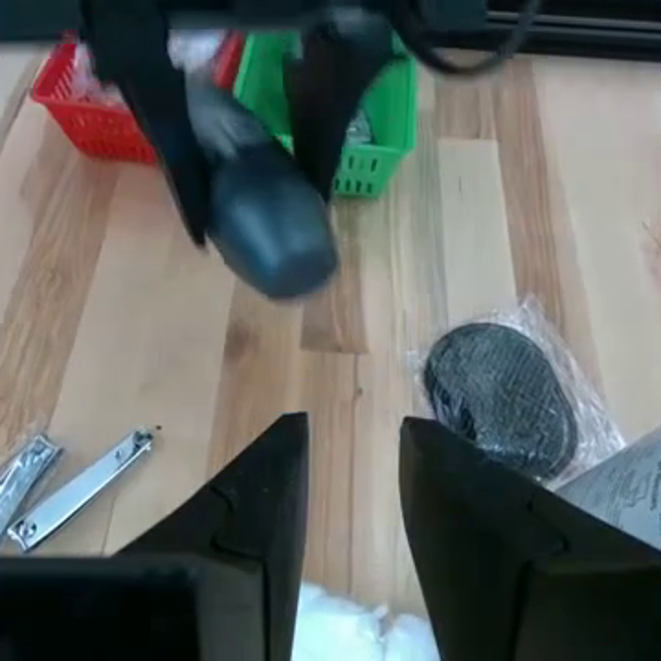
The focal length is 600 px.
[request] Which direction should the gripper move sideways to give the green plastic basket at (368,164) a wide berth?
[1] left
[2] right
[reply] [1] left
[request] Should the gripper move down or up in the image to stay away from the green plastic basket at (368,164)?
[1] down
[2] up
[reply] [1] down
